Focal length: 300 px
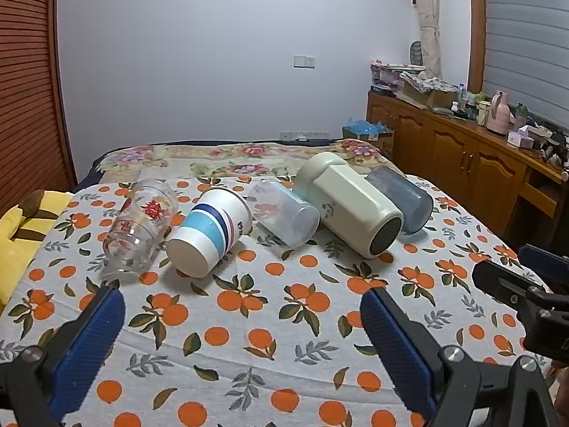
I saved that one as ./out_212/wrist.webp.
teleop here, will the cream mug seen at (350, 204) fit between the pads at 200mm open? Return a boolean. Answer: true
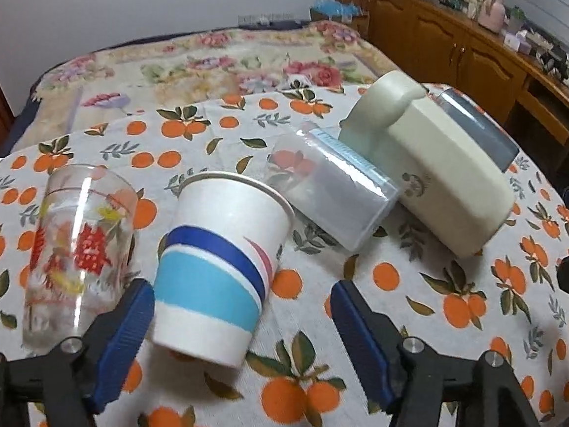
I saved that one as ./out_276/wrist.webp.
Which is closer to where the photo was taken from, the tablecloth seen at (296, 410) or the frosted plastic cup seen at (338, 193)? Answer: the tablecloth
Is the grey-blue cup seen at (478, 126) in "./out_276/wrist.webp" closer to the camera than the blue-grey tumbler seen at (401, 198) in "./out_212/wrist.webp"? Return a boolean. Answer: true
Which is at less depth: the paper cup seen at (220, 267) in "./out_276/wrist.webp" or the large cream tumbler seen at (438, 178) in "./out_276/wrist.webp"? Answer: the paper cup
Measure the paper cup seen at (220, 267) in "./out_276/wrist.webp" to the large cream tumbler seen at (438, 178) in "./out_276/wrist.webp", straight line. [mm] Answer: 149mm
